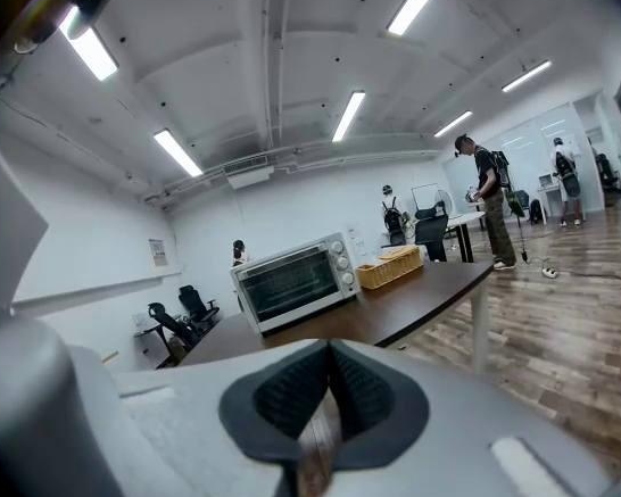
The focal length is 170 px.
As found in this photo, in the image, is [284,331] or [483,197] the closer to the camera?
[284,331]

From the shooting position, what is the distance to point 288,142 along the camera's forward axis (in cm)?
366.3

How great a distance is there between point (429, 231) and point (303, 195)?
3053 mm

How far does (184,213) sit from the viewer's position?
373.4cm

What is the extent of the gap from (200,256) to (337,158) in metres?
3.963

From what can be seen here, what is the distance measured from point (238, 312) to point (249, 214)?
7.497ft

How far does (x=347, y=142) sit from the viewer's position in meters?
4.014

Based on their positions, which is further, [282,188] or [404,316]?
[282,188]

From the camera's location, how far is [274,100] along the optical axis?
2.351 meters

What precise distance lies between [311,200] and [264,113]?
2.156 meters

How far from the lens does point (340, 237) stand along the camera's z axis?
2.071 feet

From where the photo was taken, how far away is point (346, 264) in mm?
620

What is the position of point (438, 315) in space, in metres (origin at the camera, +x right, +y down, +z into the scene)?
(0.337, 0.178, 0.363)

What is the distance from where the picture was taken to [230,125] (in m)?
2.581

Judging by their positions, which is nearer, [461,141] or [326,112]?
[461,141]

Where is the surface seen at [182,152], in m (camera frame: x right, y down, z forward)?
(-1.813, -1.335, 1.987)

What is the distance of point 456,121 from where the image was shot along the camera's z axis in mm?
2994

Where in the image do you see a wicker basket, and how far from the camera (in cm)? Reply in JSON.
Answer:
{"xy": [388, 270], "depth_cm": 67.8}
